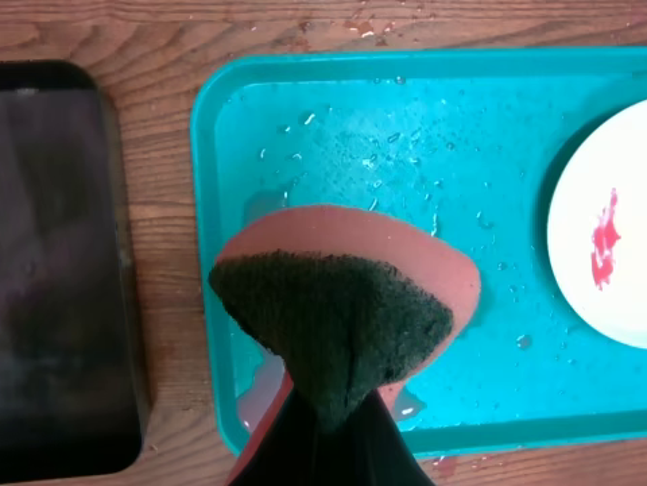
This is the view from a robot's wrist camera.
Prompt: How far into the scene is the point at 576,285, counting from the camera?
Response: 33.3 cm

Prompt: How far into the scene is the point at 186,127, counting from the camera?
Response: 31.1 cm

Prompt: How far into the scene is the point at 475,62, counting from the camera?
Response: 30.8 cm

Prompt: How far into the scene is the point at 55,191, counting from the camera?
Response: 30.8 cm

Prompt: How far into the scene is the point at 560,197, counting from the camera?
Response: 32.2 cm

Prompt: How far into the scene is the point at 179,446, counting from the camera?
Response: 34.3 cm

